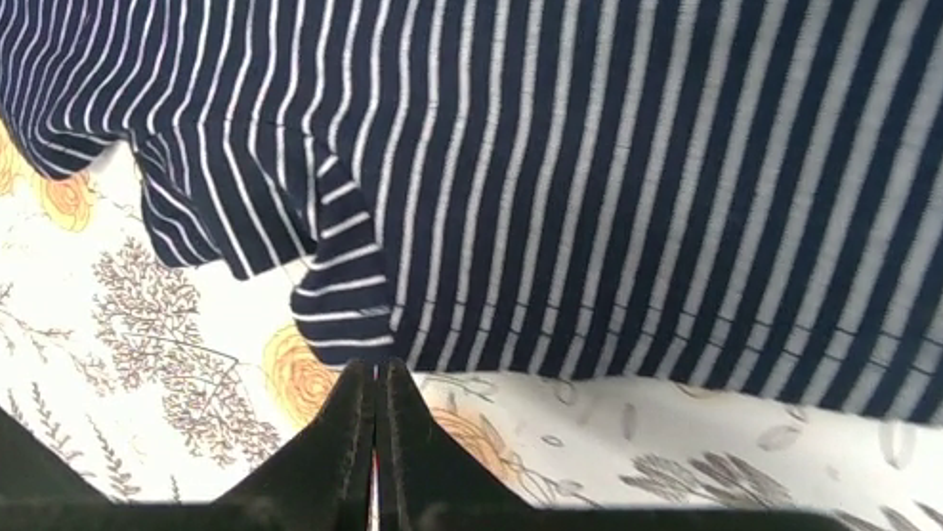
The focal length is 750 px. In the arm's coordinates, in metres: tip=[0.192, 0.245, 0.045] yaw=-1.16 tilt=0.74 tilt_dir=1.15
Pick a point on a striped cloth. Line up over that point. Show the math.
Striped cloth: pixel (594, 94)
Going straight down, the gripper lands at: (434, 333)
Error right in the image ≈ 0.030 m
Error up in the image ≈ 0.054 m
Image right, in the arm's axes = (cos(yaw), sin(yaw)) = (cos(-1.16), sin(-1.16)) = (0.399, -0.917)
Image up, in the arm's axes = (-sin(yaw), cos(yaw)) = (0.917, 0.399)
Move = error right × image right + error up × image up = 0.030 × (0.399, -0.917) + 0.054 × (0.917, 0.399) = (0.061, -0.006) m
New position = tip + move = (0.192, 0.245) + (0.061, -0.006) = (0.253, 0.239) m
Distance to move = √(0.061² + (-0.006)²) = 0.061 m
Already lined up (within 0.02 m)? 0.061 ≥ 0.02, so no
